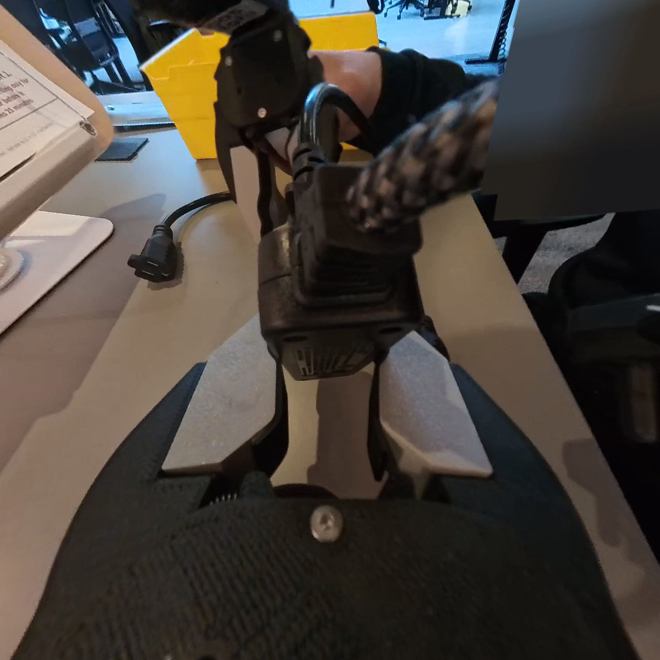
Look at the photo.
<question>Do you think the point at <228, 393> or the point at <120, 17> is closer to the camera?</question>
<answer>point at <228, 393></answer>
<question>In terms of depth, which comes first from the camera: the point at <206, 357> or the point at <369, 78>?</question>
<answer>point at <206, 357></answer>
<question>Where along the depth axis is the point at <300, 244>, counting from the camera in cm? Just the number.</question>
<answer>6.0</answer>
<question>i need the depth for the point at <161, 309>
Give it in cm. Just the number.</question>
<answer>24.0</answer>
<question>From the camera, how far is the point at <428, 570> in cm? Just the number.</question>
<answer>4.4</answer>
